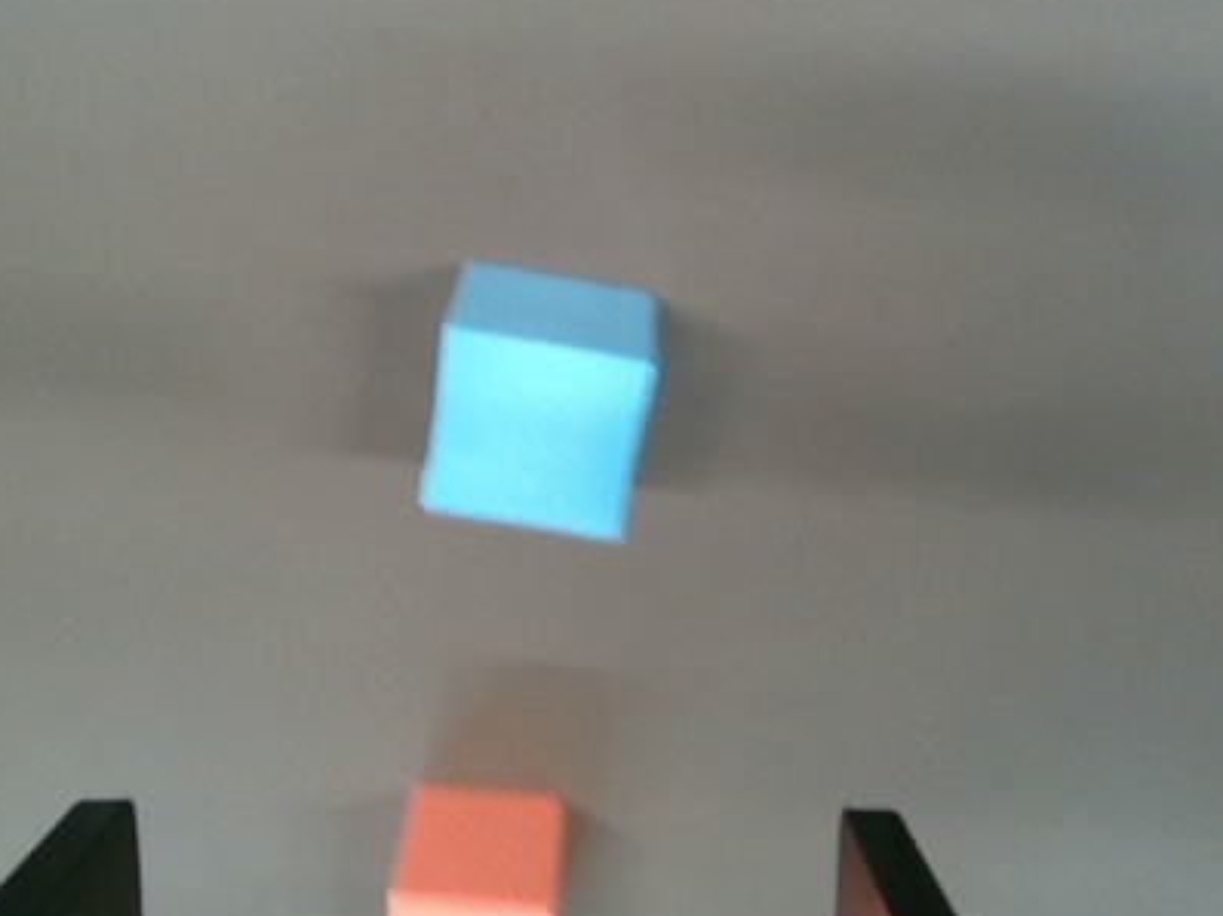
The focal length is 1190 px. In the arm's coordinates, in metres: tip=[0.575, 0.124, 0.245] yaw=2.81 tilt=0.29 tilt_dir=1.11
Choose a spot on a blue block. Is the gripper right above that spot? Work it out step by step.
Blue block: at (539, 404)
Spot straight below the gripper: (557, 347)
Gap right in the picture ≈ -0.006 m
Gap up in the picture ≈ -0.017 m
Picture right, in the arm's axes = (cos(yaw), sin(yaw)) = (cos(2.81), sin(2.81)) = (-0.946, 0.326)
Picture up, in the arm's axes = (-sin(yaw), cos(yaw)) = (-0.326, -0.946)
Move = gap right × picture right + gap up × picture up = -0.006 × (-0.946, 0.326) + (-0.017) × (-0.326, -0.946) = (0.011, 0.014) m
Target = tip + move = (0.575, 0.124) + (0.011, 0.014) = (0.586, 0.138) m
Distance to move = √(0.011² + 0.014²) = 0.018 m
Lined up (within 0.02 m)? 0.018 < 0.02, so yes
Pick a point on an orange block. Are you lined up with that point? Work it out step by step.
Orange block: at (474, 905)
Spot straight below the gripper: (557, 347)
Gap right in the picture ≈ -0.035 m
Gap up in the picture ≈ -0.218 m
Picture right, in the arm's axes = (cos(yaw), sin(yaw)) = (cos(2.81), sin(2.81)) = (-0.946, 0.326)
Picture up, in the arm's axes = (-sin(yaw), cos(yaw)) = (-0.326, -0.946)
Move = gap right × picture right + gap up × picture up = -0.035 × (-0.946, 0.326) + (-0.218) × (-0.326, -0.946) = (0.104, 0.195) m
Target = tip + move = (0.575, 0.124) + (0.104, 0.195) = (0.679, 0.319) m
Distance to move = √(0.104² + 0.195²) = 0.221 m
Lined up (within 0.02 m)? 0.221 ≥ 0.02, so no
